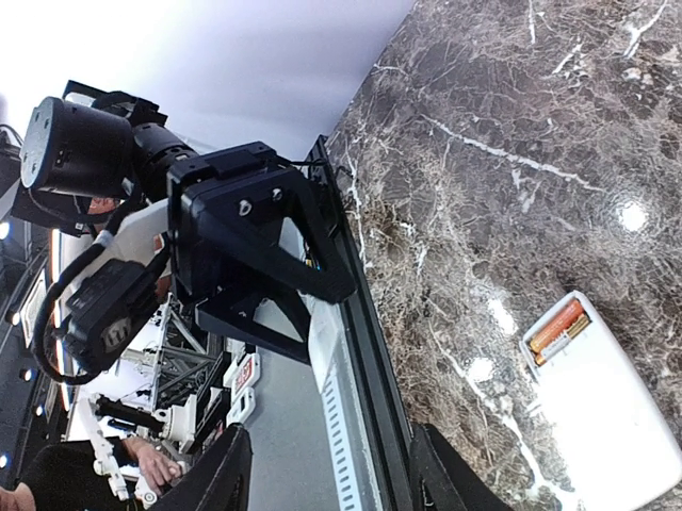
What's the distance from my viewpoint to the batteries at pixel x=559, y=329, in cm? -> approximately 19.1 cm
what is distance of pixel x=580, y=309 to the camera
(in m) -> approximately 0.182 m
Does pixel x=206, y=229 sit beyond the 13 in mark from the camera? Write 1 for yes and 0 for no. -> 0
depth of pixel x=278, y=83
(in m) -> approximately 0.653 m
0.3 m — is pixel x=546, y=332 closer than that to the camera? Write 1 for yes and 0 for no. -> 1
